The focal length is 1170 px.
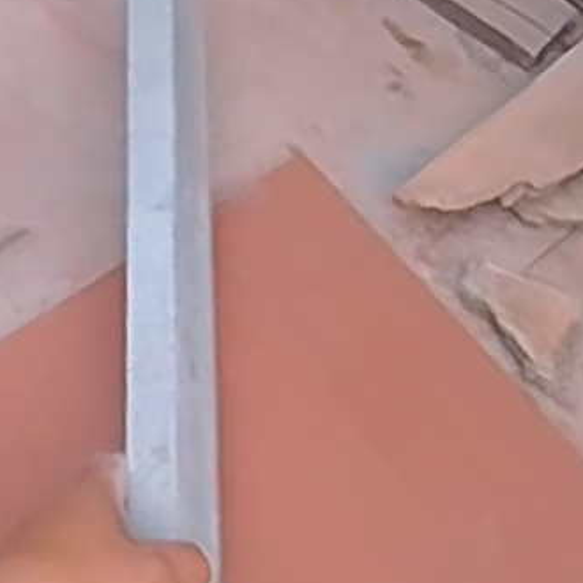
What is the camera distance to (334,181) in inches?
28.17

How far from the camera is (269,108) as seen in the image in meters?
0.74

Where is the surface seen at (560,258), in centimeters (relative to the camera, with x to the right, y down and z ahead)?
(16.3, -2.0, 70.1)

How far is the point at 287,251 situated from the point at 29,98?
0.626 feet

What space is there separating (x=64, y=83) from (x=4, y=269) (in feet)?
0.42

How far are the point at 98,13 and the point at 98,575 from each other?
0.42m

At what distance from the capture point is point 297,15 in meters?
0.79

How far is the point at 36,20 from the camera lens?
763mm

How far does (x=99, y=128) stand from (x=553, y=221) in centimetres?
28.1

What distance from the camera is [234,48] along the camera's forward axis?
0.77m

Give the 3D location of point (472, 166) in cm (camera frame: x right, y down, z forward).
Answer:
(10.8, -7.4, 69.0)

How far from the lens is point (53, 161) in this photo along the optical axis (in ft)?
2.30

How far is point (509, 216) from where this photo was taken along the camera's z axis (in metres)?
0.71

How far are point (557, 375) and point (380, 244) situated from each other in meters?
0.13

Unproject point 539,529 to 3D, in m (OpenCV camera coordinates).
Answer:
(0.131, 0.126, 0.610)

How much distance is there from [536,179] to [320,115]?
0.473ft

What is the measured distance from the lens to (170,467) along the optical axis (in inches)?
21.17

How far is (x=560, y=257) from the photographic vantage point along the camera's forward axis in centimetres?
70.2
